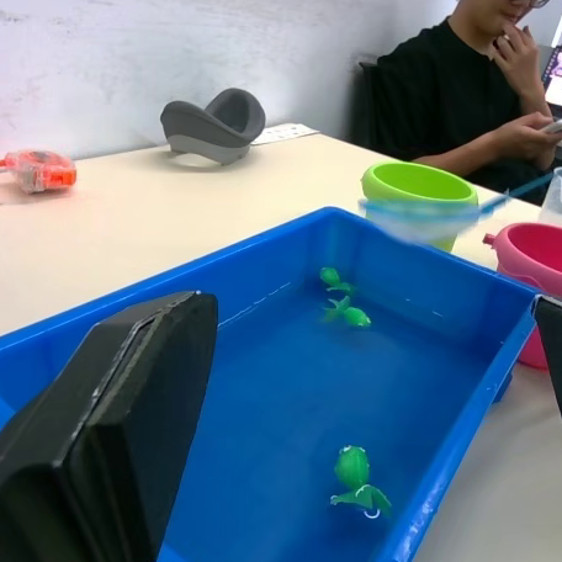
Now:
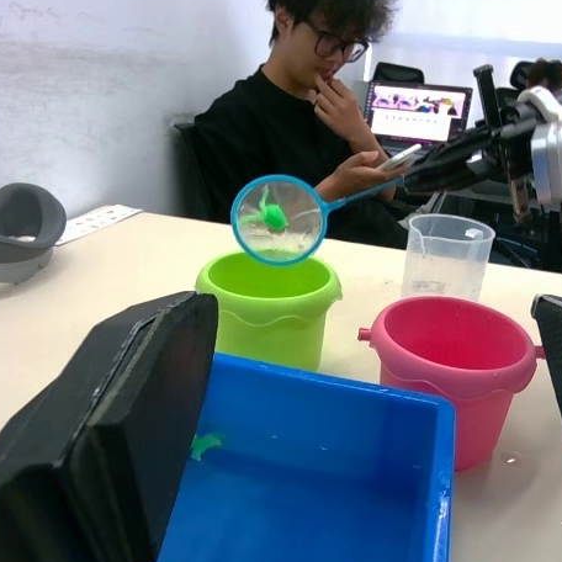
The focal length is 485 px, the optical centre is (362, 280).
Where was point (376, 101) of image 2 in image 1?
[556, 69]
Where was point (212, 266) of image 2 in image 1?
[377, 167]
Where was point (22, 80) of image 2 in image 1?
[254, 5]
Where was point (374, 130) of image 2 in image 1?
[547, 97]
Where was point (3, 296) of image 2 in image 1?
[212, 171]
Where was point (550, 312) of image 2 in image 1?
on the gripper
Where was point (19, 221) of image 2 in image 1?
[231, 118]
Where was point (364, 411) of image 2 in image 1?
[473, 287]
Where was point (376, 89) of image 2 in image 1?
[560, 56]
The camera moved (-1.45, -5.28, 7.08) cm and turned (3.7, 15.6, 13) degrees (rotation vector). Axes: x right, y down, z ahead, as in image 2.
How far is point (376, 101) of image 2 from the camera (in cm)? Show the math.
In image 1: (556, 69)
Lens distortion: small
Without the rotation = (556, 69) rotated by (-3.7, -15.6, -13) degrees = (369, 95)
Shift in x = 369 − 376 = -7 px, too small to triangulate
Depth by eye ≈ 150.8 cm
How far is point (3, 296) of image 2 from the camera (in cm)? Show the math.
In image 1: (212, 171)
Lens distortion: too large to triangulate
Depth by eye ≈ 48.6 cm
